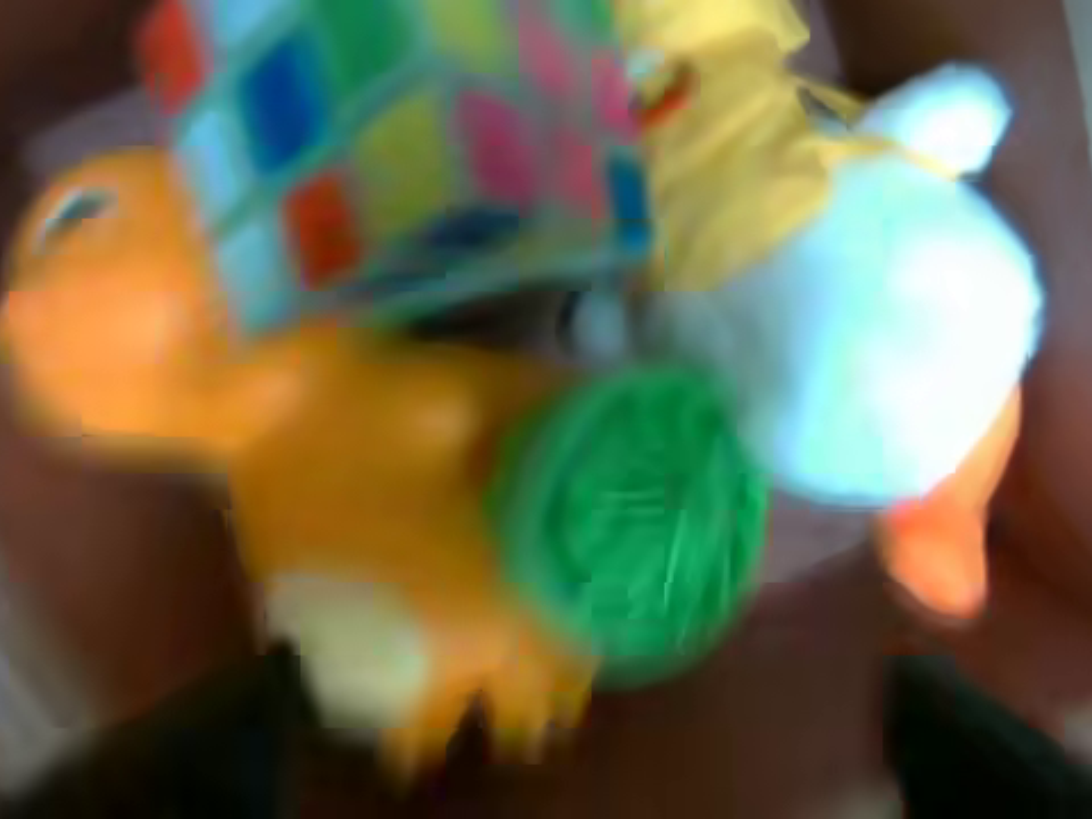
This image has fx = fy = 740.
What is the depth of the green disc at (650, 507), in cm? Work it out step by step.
Real span ~ 5.0 cm
Edges: (541, 608), (736, 430)
Apparent span = sqrt((736 - 541)**2 + (608 - 430)**2) = 264 px
Distance from the camera = focal length * real span / apparent span = 740 * 5.0 / 264 = 14.0 cm
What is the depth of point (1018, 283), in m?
0.13
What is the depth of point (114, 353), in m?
0.13
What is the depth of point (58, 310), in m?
0.13
